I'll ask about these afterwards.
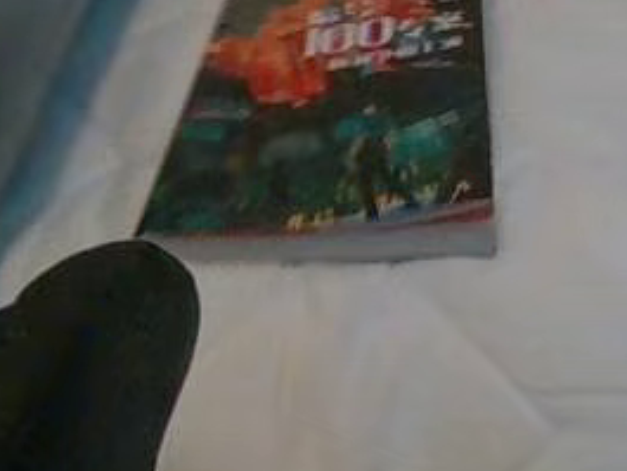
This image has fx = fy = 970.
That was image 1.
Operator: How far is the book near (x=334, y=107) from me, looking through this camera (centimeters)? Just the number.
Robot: 43.4
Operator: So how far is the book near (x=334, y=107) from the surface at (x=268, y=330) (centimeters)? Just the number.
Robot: 11.8
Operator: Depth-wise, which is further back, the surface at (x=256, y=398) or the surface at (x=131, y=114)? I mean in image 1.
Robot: surface at (x=131, y=114)
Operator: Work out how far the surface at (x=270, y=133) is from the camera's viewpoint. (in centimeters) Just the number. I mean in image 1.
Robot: 43.2
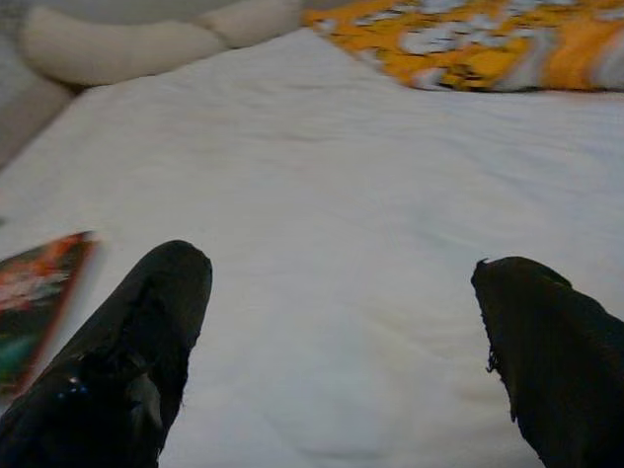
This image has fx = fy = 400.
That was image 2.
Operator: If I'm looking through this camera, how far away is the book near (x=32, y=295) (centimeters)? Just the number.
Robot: 39.2
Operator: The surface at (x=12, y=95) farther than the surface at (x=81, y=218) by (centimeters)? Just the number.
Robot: 34.1
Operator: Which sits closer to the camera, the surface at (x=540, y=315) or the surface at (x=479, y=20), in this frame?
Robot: surface at (x=540, y=315)
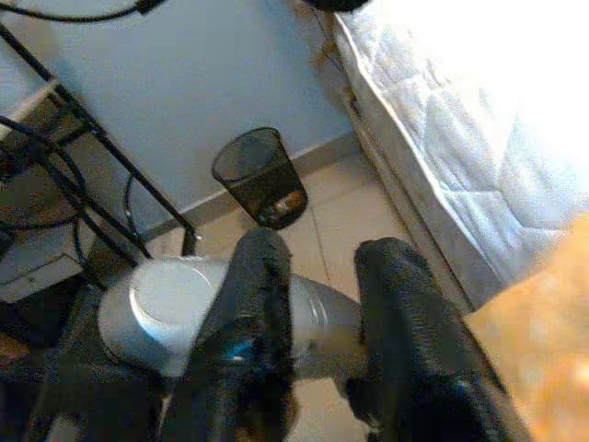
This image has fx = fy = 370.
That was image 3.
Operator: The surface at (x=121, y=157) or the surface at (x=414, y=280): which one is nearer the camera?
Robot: surface at (x=414, y=280)
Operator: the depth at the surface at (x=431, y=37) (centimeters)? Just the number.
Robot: 41.1
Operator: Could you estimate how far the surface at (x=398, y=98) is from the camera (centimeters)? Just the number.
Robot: 45.4
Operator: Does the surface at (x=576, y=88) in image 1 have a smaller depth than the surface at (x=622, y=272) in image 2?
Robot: No
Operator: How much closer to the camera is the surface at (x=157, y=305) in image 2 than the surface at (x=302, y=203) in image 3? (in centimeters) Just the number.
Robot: 113.1
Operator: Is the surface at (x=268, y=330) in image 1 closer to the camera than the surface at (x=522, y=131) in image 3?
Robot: No
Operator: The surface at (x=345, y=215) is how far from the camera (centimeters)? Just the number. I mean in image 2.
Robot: 43.0
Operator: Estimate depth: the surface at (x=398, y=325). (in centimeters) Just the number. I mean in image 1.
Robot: 35.7
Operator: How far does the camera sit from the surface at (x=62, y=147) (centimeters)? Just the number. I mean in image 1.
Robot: 47.4
